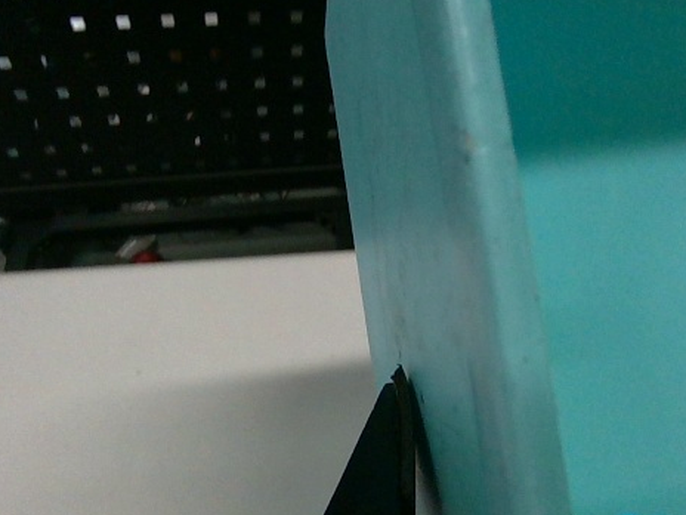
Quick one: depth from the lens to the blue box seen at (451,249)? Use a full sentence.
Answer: In this image, the depth of the blue box seen at (451,249) is roughly 6.5 cm.
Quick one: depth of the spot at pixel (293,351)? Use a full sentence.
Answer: In this image, the depth of the spot at pixel (293,351) is roughly 37.0 cm.
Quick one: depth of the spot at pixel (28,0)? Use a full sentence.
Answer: In this image, the depth of the spot at pixel (28,0) is roughly 49.4 cm.
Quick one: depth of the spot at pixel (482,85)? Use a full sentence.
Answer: In this image, the depth of the spot at pixel (482,85) is roughly 5.5 cm.
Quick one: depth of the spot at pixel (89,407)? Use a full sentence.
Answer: In this image, the depth of the spot at pixel (89,407) is roughly 34.4 cm.
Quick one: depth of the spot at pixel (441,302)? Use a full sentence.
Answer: In this image, the depth of the spot at pixel (441,302) is roughly 7.4 cm.
